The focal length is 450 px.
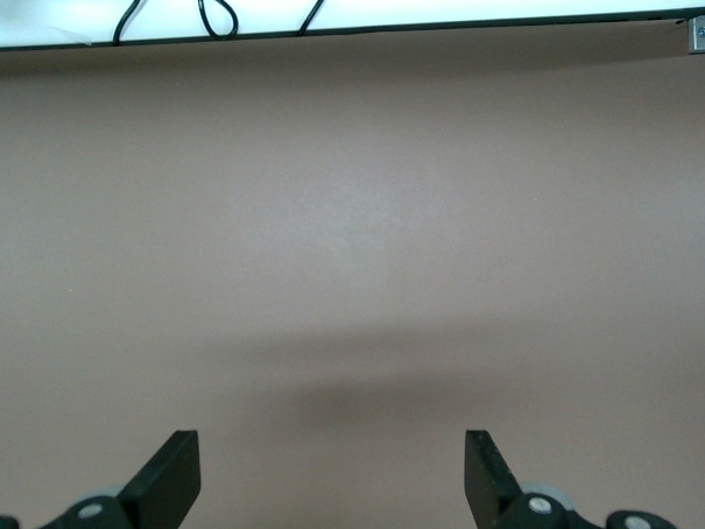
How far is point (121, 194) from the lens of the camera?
0.539 m

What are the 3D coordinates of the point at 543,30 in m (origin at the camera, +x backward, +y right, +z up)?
(-0.534, 0.229, 0.279)

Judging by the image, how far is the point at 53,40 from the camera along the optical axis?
539mm

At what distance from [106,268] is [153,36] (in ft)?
0.921

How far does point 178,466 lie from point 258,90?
0.486 m

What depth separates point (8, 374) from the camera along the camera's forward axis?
54.2 cm

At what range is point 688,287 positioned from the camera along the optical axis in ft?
1.752

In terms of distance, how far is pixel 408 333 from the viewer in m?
0.537

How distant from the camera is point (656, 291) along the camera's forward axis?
1.753ft

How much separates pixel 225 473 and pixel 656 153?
64.7cm

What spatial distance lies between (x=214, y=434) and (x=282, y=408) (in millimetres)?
87

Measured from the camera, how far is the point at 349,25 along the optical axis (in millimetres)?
535

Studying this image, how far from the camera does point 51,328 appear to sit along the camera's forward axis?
0.542 m

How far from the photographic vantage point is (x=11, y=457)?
1.781 ft

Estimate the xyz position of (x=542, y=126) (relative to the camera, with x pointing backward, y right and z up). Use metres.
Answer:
(-0.534, 0.227, 0.165)

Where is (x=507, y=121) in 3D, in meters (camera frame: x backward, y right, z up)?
(-0.535, 0.185, 0.170)

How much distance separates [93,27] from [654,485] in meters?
0.869

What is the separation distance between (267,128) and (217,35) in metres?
0.125
